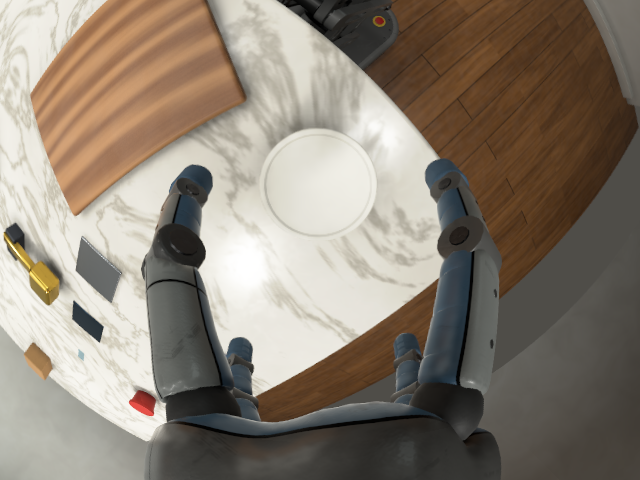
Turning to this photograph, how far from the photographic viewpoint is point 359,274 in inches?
14.29

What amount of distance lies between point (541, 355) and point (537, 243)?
146.6cm

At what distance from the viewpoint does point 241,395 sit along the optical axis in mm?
101

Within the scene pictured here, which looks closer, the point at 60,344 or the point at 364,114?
the point at 364,114

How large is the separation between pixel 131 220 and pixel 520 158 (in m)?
1.74

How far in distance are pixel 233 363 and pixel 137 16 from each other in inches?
15.27

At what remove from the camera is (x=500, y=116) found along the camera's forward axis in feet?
3.41

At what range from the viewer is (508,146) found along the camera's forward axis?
1.11m

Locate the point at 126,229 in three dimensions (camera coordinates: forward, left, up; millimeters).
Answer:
(325, 303, 16)

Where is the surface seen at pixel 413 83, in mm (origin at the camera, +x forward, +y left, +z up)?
(998, -438, 732)

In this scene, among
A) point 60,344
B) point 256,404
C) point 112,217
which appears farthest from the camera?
point 60,344

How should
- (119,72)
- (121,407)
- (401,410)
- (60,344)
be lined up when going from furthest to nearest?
(121,407), (60,344), (119,72), (401,410)

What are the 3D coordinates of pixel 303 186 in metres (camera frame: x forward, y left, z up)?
(0.229, 0.015, 0.048)

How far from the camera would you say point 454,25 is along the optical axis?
833 mm

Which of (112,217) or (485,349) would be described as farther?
(112,217)

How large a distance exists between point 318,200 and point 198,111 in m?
0.17

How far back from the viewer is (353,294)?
0.38 metres

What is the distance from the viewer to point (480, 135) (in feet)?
3.60

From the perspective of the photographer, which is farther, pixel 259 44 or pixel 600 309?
pixel 600 309

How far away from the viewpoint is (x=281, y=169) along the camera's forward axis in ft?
0.73

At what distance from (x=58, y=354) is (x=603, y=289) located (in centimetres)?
417.5

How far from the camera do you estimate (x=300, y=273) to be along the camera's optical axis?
0.36 m

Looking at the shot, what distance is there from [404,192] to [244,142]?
20.3 centimetres
